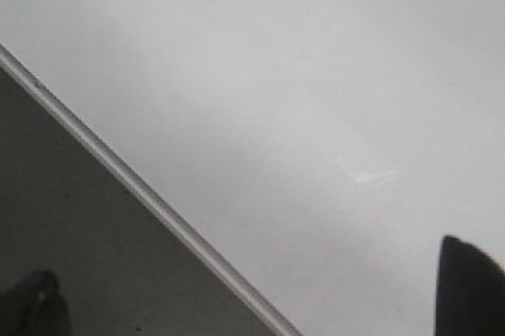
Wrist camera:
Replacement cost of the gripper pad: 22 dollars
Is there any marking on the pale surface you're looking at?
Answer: It is mostly plain, apart from a small, faint shiny patch.
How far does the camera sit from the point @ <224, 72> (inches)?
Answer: 16 inches.
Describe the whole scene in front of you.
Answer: A plain white surface, probably a tabletop, takes up most of the view, and its edge runs diagonally down from the left. Past the edge is a dark grey area that looks like the floor. Dark, blurry shapes poke in at the two lower corners, likely the tips of your gripper.
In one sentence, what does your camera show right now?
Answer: A smooth white surface with a straight edge fills most of the view, with a darker grey area beyond it and dark shapes in the lower corners.
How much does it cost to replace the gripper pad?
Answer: 22 dollars
